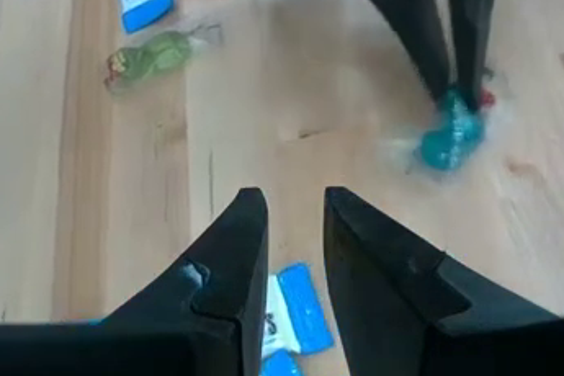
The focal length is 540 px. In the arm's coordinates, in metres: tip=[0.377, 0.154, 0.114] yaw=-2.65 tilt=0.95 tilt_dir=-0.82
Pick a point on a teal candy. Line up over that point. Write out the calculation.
Teal candy: at (452, 141)
Where the gripper would land: (387, 322)
Gap right in the image ≈ 0.036 m
Gap up in the image ≈ 0.067 m
Image right, in the arm's axes = (cos(yaw), sin(yaw)) = (cos(-2.65), sin(-2.65)) = (-0.882, -0.472)
Image up, in the arm's axes = (-sin(yaw), cos(yaw)) = (0.472, -0.882)
Move = gap right × image right + gap up × image up = 0.036 × (-0.882, -0.472) + 0.067 × (0.472, -0.882) = (0.000, -0.076) m
Target = tip + move = (0.377, 0.154) + (0.000, -0.076) = (0.377, 0.078) m
Distance to move = √(0.000² + (-0.076)²) = 0.076 m
Lined up before the move (within 0.02 m)? 0.076 ≥ 0.02, so no
